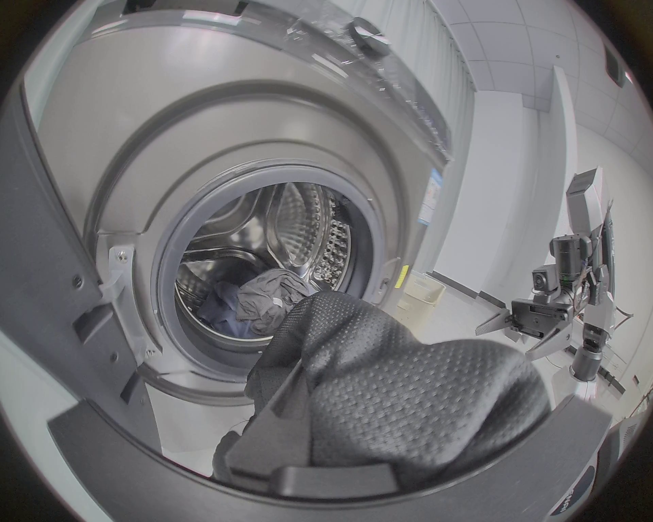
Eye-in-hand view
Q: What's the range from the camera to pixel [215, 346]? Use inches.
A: About 9.1 inches
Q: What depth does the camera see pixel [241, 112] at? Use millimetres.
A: About 108 millimetres
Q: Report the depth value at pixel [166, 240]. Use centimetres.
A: About 11.3 centimetres
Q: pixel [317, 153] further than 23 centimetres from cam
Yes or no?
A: No
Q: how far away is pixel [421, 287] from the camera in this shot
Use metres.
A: About 0.912 metres
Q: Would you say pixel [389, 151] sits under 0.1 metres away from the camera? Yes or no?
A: No
